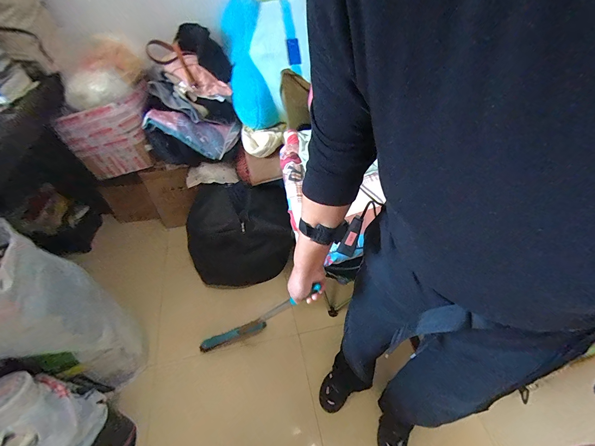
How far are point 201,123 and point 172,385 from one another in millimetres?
1056

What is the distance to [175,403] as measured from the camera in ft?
3.42

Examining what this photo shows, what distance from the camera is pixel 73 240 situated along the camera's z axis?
138.2 centimetres

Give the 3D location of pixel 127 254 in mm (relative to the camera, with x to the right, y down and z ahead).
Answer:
(-851, 158, 1371)

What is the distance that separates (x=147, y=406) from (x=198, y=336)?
0.939 feet

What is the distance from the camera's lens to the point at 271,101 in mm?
1141

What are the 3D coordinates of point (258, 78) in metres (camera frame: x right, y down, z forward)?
(-0.160, -0.588, 1.113)

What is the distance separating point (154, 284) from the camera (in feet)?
4.24

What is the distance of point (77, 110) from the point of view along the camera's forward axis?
0.99 m

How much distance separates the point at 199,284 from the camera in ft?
4.33

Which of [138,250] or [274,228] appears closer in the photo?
[274,228]

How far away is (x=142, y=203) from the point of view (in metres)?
1.48

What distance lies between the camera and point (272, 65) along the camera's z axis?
110.6 cm

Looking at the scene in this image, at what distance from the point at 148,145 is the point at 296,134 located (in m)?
0.64

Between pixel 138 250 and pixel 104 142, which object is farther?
pixel 138 250

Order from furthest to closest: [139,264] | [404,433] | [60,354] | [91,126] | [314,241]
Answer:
[139,264]
[91,126]
[404,433]
[60,354]
[314,241]

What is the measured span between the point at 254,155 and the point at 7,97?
0.82m

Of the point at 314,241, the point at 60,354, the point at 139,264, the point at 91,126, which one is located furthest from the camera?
the point at 139,264

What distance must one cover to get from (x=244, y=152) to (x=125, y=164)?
0.51 m

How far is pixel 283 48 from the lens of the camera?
109.3cm

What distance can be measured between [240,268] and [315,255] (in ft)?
2.72

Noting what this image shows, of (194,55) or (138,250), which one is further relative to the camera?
(138,250)

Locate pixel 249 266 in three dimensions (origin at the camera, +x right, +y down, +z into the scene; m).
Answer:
(-0.221, 0.200, 1.251)
